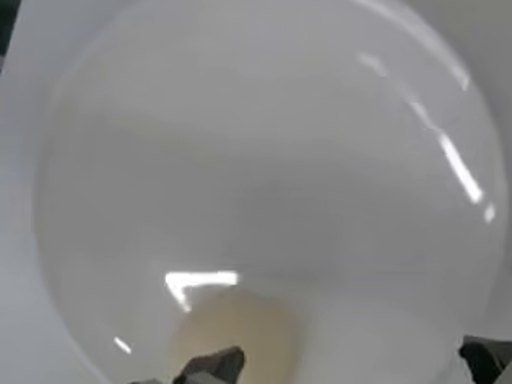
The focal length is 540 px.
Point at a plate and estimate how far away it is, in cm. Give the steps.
Position in the image: (273, 153)
Edges: (39, 163), (506, 199)
Apparent size = sqrt((506 - 39)**2 + (199 - 163)**2) = 468 px
Real size ~ 31.4 cm
Distance = focal length * real size / apparent size = 540 * 31.4 / 468 = 36.2 cm
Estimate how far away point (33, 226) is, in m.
0.35
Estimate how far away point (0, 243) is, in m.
0.36
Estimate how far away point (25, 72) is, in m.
0.36
